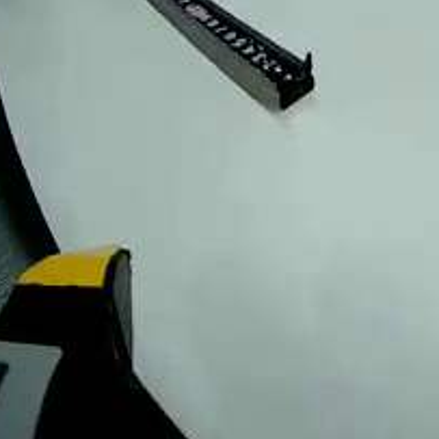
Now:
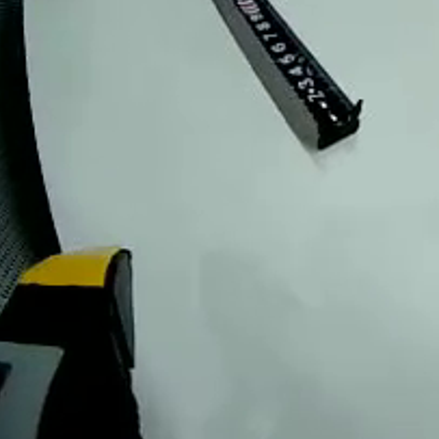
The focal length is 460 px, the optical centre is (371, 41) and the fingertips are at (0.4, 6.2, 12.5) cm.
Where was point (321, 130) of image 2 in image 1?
[280, 92]
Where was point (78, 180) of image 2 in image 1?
[65, 185]
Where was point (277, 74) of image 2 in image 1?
[233, 57]
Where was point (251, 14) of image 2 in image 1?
[200, 16]
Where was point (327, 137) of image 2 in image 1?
[287, 97]
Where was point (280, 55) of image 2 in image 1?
[232, 41]
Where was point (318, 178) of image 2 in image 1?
[283, 135]
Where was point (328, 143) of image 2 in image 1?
[290, 102]
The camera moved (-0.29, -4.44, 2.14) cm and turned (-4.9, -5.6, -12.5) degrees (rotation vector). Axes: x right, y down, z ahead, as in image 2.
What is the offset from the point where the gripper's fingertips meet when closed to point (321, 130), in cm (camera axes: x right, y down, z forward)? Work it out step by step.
Match in image 1: (280, 92)
Lens distortion: small
Corrected for the turn = (280, 92) rotated by (4.9, 5.6, 12.5) degrees = (322, 37)
Shift in y = 37 − 130 = -93 px
Pixels from centre = 37 − 41 = -4 px
Depth = (focal length × move down − pixels from centre × move ahead) ÷ shift = (460 × (-4.44) − (-4) × 2.14) ÷ (-93) = (-2042.4 − (-8.56)) ÷ (-93) = -2033.84 ÷ (-93) = 21.9 cm
Right of the camera = (x − centre x) × depth ÷ focal length = (321 − 371) × 21.9 ÷ 460 = -2.4 cm
Down from the camera = (y − centre y) × depth ÷ focal length = (130 − 41) × 21.9 ÷ 460 = 4.2 cm
From the fingertips = (right, down, depth) − fingertips = (-2.4, 4.2, 21.9) − (0.4, 6.2, 12.5) = (-2.8, -2.0, 9.4) cm
Between the fingers? no
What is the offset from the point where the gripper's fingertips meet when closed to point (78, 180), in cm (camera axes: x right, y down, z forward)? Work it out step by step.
Match in image 1: (65, 185)
Lens distortion: too large to triangulate
Depth ≈ 18.6 cm
Right of the camera ≈ -14.5 cm
Down from the camera ≈ 6.9 cm
From the fingertips = (right, down, depth) − fingertips = (-14.5, 6.9, 18.6) − (0.4, 6.2, 12.5) = (-14.9, 0.7, 6.1) cm
Between the fingers? no
